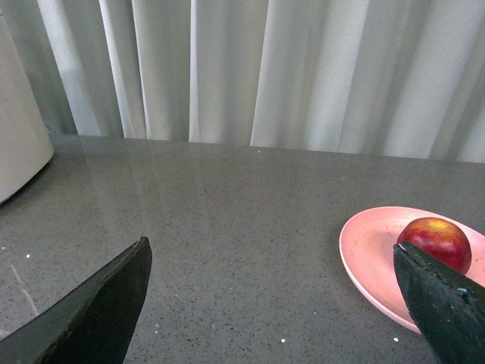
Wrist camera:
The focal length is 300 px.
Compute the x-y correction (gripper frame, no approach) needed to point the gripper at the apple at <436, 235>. right 229 millimeters, down 165 millimeters
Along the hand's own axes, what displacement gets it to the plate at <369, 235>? right 188 millimeters, down 228 millimeters, forward 287 millimeters
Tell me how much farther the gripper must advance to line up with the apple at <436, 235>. 209 millimeters
